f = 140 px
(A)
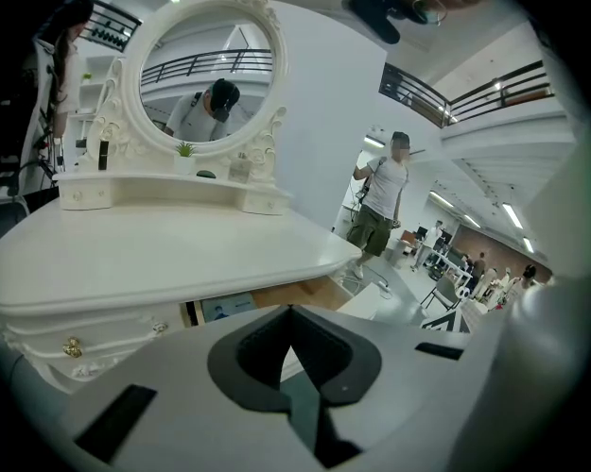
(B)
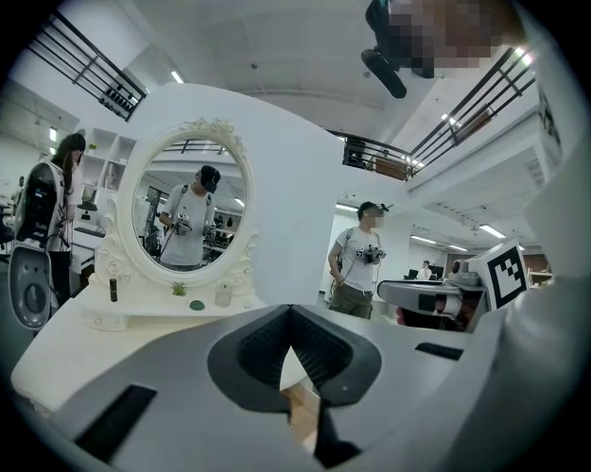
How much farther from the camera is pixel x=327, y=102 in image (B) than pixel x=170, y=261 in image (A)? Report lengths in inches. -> 129.4in
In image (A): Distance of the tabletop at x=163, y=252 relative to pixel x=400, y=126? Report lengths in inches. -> 131.4in
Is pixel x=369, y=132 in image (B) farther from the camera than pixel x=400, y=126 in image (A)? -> Yep
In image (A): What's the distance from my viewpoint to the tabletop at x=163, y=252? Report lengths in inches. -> 6.9in
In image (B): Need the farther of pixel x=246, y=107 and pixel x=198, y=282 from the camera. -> Pixel x=246, y=107
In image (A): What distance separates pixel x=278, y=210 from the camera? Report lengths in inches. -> 20.4in
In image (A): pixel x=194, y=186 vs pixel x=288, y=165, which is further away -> Pixel x=288, y=165
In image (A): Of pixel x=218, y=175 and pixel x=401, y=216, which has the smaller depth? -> Pixel x=218, y=175
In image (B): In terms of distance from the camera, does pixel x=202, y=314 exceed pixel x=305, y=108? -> Nope
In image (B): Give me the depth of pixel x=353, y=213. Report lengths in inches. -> 142.1in
